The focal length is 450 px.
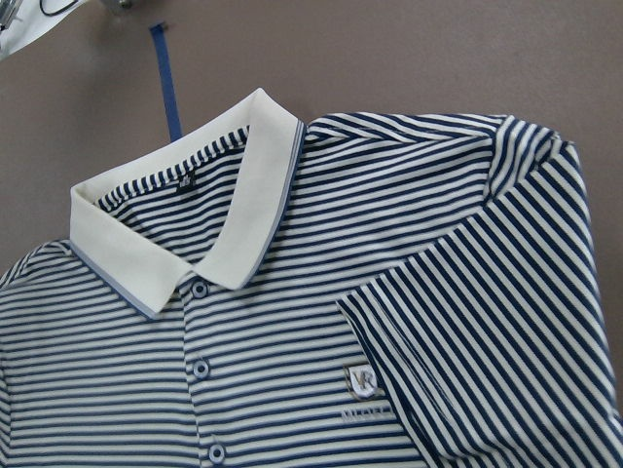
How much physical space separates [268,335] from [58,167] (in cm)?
23.3

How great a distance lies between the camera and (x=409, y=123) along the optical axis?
0.271m

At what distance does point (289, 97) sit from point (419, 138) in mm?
96

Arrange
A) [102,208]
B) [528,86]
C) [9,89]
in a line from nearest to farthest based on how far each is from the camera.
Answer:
[528,86] < [102,208] < [9,89]

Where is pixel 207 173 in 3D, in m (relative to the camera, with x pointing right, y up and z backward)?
(-0.071, 0.040, -0.306)

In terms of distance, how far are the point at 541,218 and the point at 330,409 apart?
0.493ft

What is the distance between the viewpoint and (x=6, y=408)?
32.5 cm

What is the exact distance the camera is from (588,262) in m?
0.210

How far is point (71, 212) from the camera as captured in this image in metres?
0.325

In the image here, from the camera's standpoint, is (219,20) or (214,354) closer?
(214,354)

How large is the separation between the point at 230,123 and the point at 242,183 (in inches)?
1.77

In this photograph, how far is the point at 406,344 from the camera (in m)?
0.242

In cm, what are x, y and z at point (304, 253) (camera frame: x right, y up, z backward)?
(-0.5, -1.2, -27.4)

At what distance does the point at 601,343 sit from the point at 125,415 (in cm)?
27.7

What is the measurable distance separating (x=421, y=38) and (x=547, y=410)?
22.0cm

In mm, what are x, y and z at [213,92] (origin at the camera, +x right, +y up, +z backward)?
(-72, 102, -328)

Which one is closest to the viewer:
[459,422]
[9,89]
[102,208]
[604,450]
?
[604,450]

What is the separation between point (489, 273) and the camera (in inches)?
9.16

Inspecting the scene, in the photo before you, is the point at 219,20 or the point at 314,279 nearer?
the point at 314,279

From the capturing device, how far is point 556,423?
0.666 ft

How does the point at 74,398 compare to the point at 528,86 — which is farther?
the point at 74,398

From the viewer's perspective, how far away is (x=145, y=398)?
0.290m

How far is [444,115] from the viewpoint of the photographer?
262 millimetres
